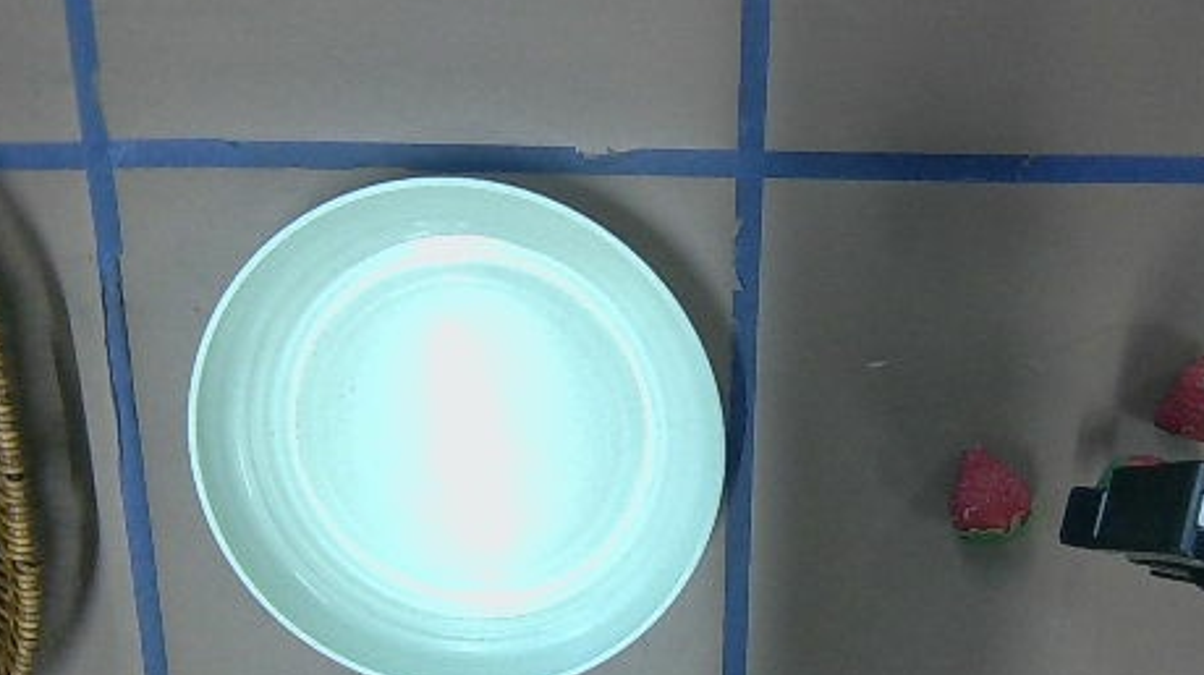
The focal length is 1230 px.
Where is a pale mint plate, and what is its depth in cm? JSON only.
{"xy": [459, 414], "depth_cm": 46.4}
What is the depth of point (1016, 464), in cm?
47.4
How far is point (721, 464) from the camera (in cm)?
44.8
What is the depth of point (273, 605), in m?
0.465
